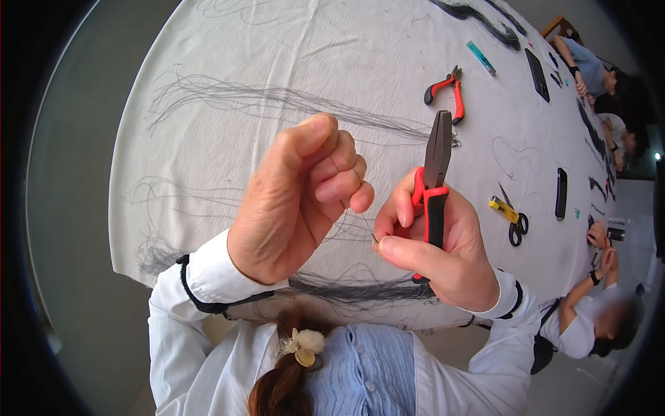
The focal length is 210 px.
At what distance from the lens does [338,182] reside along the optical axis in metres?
0.119

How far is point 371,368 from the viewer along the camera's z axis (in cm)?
15.8

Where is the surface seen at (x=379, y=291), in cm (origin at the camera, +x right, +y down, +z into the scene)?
(4.6, 11.4, 28.2)

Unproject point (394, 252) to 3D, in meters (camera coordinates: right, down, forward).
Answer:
(0.029, 0.025, 0.123)

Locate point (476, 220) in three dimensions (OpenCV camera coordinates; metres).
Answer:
(0.087, 0.007, 0.124)

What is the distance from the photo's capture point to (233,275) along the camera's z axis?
0.386 ft

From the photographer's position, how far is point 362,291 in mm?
278

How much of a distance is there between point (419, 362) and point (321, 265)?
6.81 inches

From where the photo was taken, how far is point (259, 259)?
0.114 meters

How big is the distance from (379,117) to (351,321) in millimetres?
288

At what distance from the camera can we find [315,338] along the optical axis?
0.591 ft

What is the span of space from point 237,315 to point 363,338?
0.188m

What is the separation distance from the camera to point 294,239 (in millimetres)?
129

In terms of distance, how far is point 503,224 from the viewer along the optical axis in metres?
0.315

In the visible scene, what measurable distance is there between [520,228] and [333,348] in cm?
39.7

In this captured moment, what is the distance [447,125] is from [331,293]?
24.9 centimetres

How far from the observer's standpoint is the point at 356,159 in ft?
0.426

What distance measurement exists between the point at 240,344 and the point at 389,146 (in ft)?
1.005
